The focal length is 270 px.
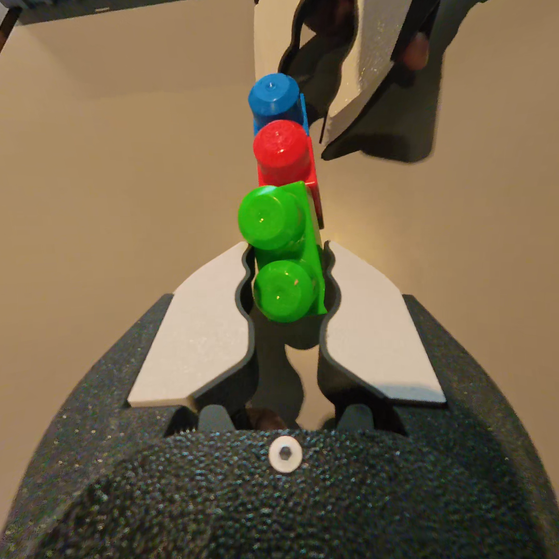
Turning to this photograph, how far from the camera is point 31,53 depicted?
0.276 m

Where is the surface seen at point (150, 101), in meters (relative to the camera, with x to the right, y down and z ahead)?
(-0.108, -0.151, 0.229)

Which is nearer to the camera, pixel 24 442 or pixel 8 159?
pixel 24 442

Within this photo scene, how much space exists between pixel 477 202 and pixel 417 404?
15.1cm

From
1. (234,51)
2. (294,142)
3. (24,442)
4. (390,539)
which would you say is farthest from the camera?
(234,51)

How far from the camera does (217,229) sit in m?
0.188

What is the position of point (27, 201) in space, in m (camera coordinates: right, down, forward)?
(-0.203, -0.065, 0.226)

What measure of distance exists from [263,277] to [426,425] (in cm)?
7.4

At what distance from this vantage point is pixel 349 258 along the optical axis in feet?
0.362

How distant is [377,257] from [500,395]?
10.9cm

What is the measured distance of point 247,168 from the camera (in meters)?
0.195

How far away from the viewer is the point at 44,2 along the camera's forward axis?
295 mm

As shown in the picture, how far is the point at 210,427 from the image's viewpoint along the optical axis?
0.058 metres

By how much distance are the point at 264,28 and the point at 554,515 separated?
0.210 metres

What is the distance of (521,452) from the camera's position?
52mm

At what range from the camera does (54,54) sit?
26.9cm

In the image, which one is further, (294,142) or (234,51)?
(234,51)

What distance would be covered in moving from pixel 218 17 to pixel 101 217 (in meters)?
0.209

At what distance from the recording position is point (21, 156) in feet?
0.789

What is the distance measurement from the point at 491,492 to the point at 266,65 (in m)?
0.197

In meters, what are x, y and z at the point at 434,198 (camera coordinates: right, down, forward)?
(0.096, -0.051, 0.164)

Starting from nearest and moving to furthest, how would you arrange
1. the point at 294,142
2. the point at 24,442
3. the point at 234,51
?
1. the point at 294,142
2. the point at 24,442
3. the point at 234,51

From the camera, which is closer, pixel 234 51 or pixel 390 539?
pixel 390 539
